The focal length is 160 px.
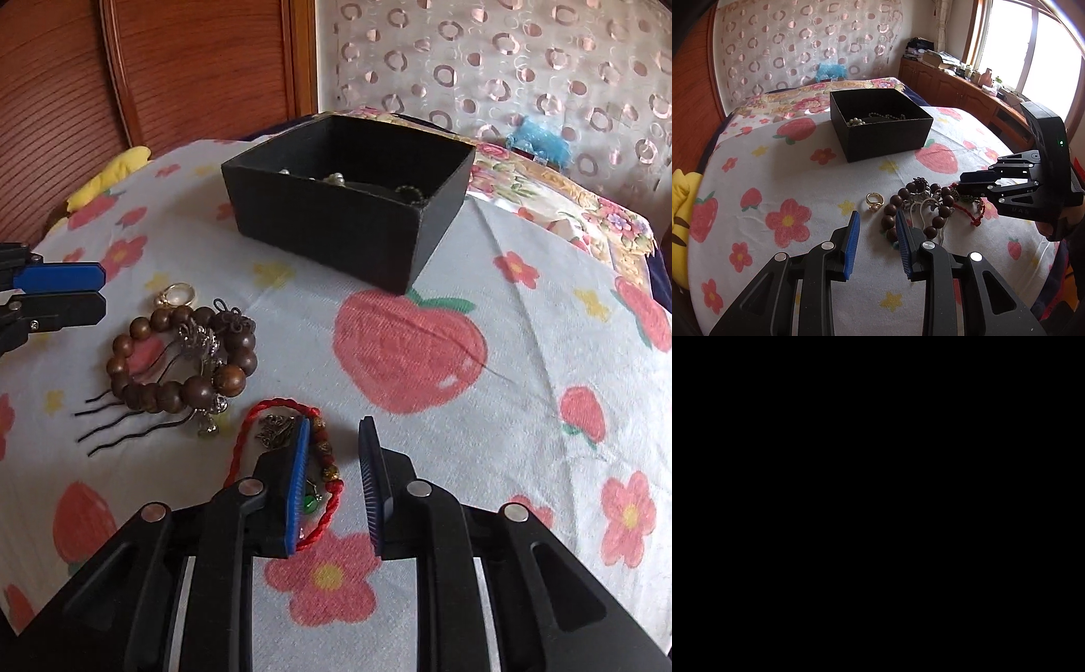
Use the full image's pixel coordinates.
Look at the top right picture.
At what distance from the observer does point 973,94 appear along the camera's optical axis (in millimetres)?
1081

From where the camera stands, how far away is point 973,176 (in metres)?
0.191

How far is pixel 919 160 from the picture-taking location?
0.228m

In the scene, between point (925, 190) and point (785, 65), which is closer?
point (925, 190)

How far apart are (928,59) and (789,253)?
2.014 m

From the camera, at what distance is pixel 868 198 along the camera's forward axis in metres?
0.175

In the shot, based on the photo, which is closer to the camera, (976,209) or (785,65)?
(976,209)

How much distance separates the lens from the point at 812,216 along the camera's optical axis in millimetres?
151

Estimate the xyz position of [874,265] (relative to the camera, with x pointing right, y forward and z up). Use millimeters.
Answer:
(-3, 127, -81)

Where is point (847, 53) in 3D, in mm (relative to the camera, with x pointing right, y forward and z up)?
(-377, 1492, 1496)

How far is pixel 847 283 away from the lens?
0.113 meters

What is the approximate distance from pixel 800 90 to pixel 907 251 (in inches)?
53.79

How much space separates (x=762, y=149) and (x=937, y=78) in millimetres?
1759

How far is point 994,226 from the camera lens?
0.164 meters

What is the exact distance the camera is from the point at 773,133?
234mm

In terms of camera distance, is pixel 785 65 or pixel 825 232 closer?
pixel 825 232

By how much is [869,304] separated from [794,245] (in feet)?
0.289
